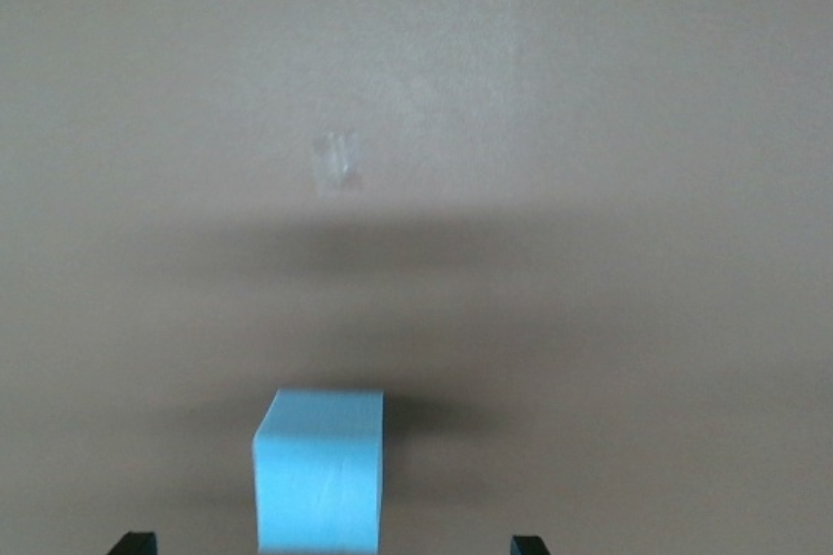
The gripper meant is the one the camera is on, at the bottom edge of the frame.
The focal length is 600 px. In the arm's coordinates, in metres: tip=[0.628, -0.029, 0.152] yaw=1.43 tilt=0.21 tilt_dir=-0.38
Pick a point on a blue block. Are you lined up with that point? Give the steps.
Blue block: pixel (318, 438)
Where the gripper would land: (369, 347)
Gap right in the image ≈ -0.018 m
Gap up in the image ≈ -0.016 m
Image right, in the arm's axes = (cos(yaw), sin(yaw)) = (cos(1.43), sin(1.43)) = (0.140, 0.990)
Image up, in the arm's axes = (-sin(yaw), cos(yaw)) = (-0.990, 0.140)
Move = gap right * image right + gap up * image up = -0.018 * (0.140, 0.990) + (-0.016) * (-0.990, 0.140) = (0.013, -0.020) m
New position = tip + move = (0.628, -0.029) + (0.013, -0.020) = (0.641, -0.049) m
Distance to move = sqrt(0.013^2 + (-0.020)^2) = 0.024 m
Lined up (within 0.02 m)? 0.024 >= 0.02, so no
